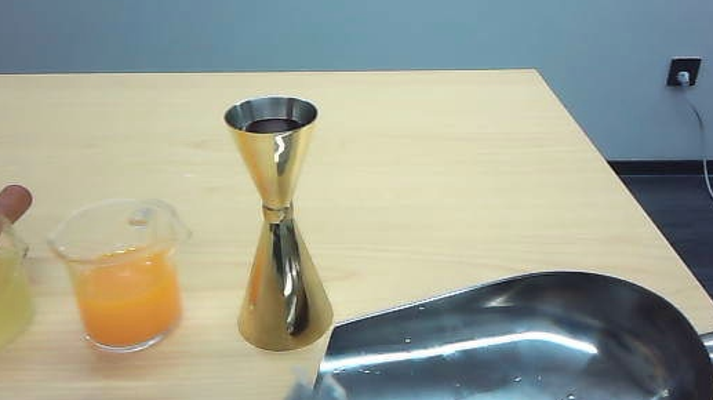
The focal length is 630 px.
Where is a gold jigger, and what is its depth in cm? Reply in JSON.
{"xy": [286, 313], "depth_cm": 32.9}
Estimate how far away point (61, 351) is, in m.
0.33
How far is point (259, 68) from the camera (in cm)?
181.9
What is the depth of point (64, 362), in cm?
32.3
